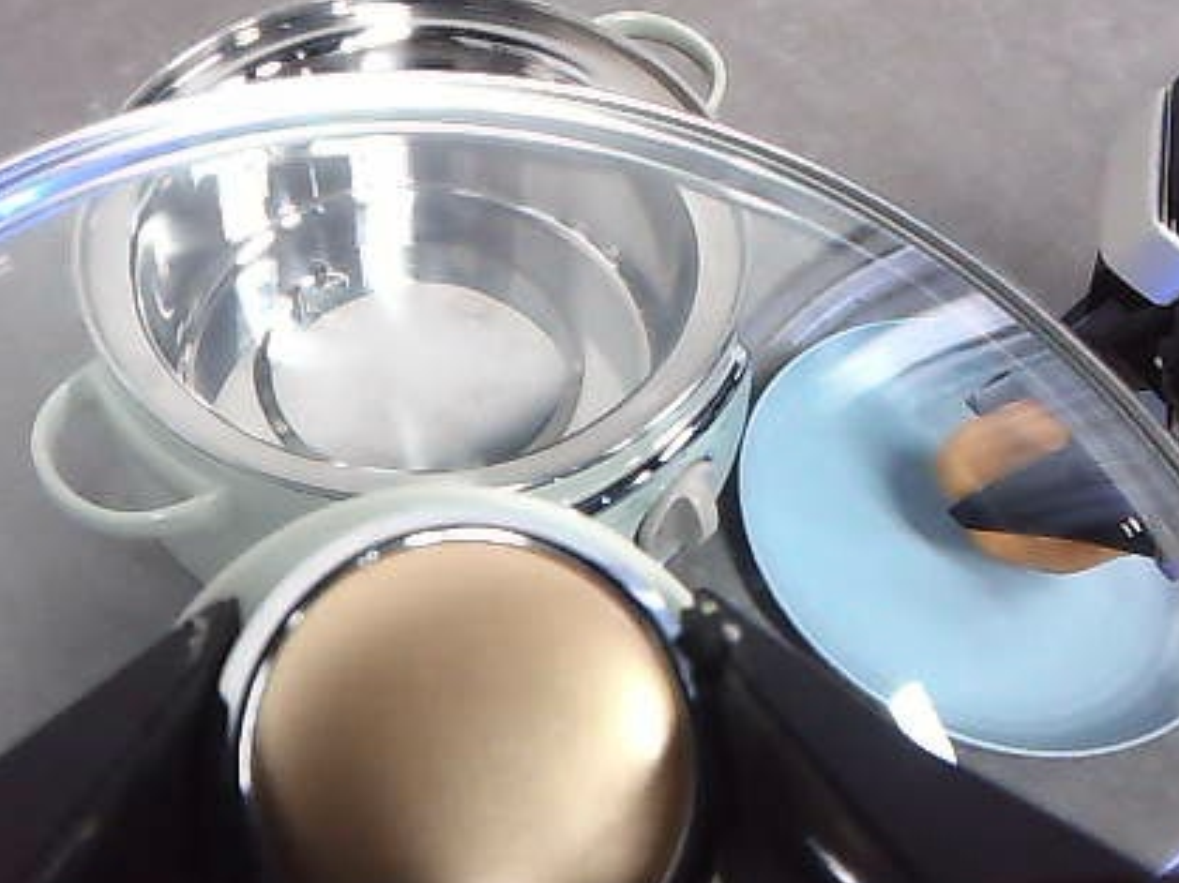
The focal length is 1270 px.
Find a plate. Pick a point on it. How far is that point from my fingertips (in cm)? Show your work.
Where the fingertips would meet: pixel (462, 636), depth ~ 13.3 cm
Plate: pixel (1034, 665), depth ~ 48.8 cm
Ahead = object depth - fingertip depth = 48.8 - 13.3 = 35.5 cm
Right of the fingertips ~ 21.7 cm
Down from the fingertips ~ 8.2 cm
Total distance = sqrt(ahead**2 + right**2 + down**2) = sqrt(35.5**2 + 21.7**2 + 8.2**2) = 42.4 cm
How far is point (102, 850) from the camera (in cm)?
9.3
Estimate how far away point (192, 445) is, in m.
0.40
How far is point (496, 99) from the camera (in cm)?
18.4
